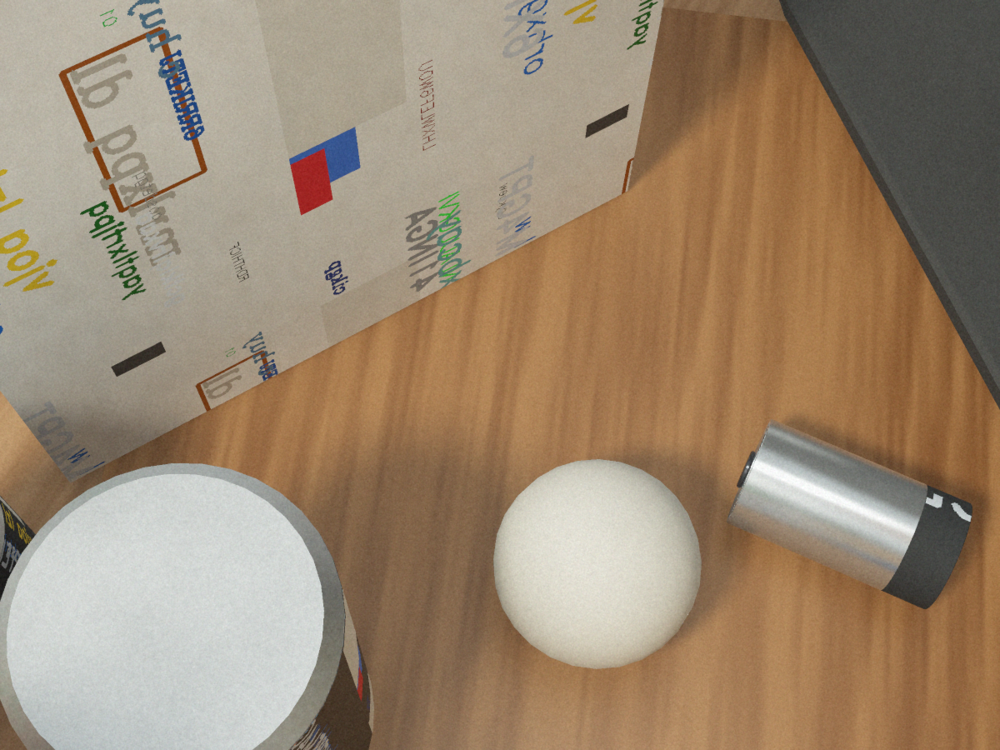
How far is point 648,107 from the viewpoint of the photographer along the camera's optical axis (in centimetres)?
48.5

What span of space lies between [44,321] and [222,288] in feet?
0.17

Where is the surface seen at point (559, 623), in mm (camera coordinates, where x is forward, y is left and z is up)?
(366, -15, -64)

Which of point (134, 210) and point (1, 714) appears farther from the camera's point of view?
point (1, 714)

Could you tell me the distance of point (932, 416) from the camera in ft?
1.44

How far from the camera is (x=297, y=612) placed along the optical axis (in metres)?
0.30

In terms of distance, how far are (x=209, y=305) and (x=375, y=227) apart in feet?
0.17

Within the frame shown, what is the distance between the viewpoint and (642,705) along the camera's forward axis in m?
0.40

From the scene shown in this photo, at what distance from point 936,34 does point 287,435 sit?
0.851 feet

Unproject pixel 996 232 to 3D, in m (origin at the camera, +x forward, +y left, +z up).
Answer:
(0.456, -0.159, 0.046)

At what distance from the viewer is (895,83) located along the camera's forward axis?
1.570ft

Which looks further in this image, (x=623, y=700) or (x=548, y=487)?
(x=623, y=700)

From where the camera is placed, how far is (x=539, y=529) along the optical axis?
1.211 ft

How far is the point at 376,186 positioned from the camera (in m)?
0.38

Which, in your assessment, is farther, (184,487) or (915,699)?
(915,699)

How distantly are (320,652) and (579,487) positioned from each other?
0.328 feet

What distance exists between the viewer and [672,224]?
1.529ft
